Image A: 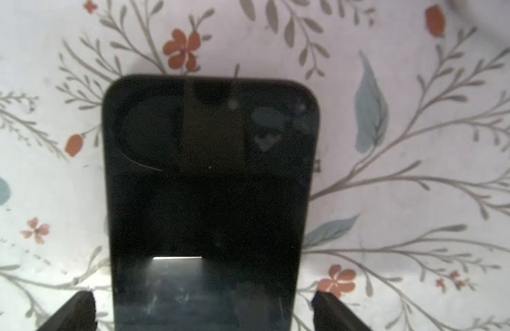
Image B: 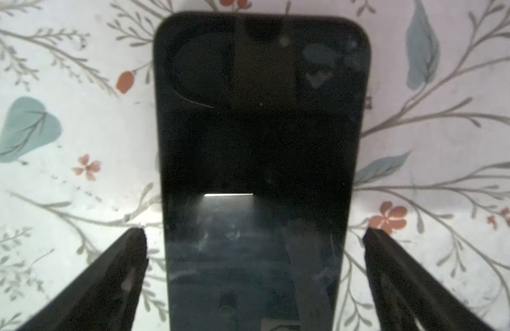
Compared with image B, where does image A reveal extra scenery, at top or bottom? top
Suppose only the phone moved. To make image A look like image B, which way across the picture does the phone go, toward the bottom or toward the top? toward the top
